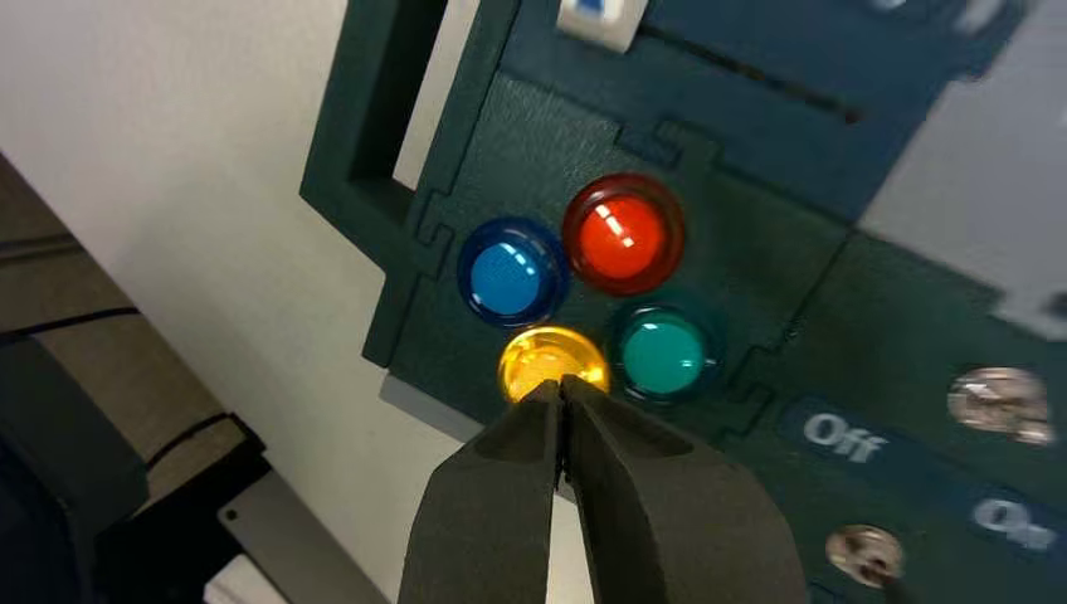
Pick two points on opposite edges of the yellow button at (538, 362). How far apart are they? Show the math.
Physical span ≈ 3.2 cm
Edges: (497, 367), (602, 355)
Span in pixels = √((602 - 497)² + (367 - 355)²) = 106 px
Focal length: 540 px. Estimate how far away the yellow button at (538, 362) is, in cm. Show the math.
Depth = focal length × physical span / span in pixels = 540 × 3.2 / 106 = 16.3 cm
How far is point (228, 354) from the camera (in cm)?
30.6
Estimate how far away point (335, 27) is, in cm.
24.0
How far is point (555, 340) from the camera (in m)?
0.154
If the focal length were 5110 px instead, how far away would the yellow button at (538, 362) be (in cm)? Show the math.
Depth = focal length × physical span / span in pixels = 5110 × 3.2 / 106 = 154.3 cm
